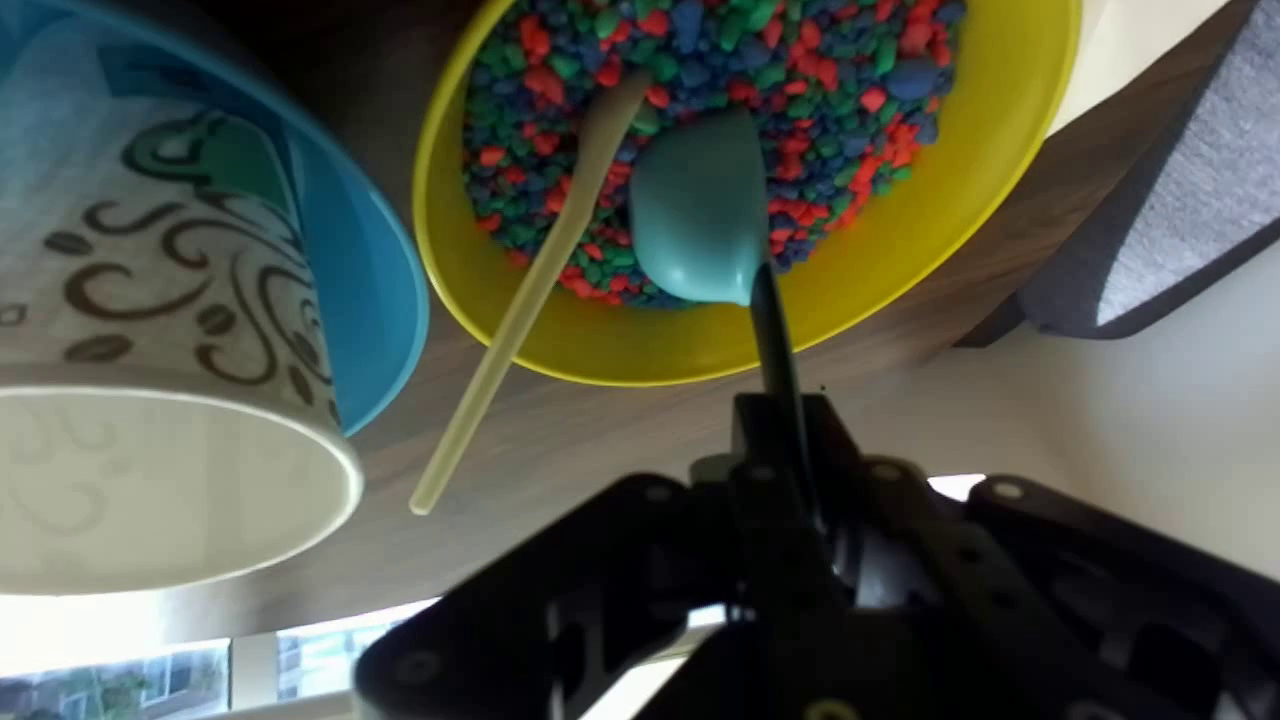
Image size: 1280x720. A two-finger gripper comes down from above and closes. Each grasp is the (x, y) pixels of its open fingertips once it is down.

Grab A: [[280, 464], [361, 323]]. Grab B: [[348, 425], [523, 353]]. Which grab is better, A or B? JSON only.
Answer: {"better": "B", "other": "misses"}

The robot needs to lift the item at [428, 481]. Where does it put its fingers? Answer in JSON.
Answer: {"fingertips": [[381, 380], [503, 376]]}

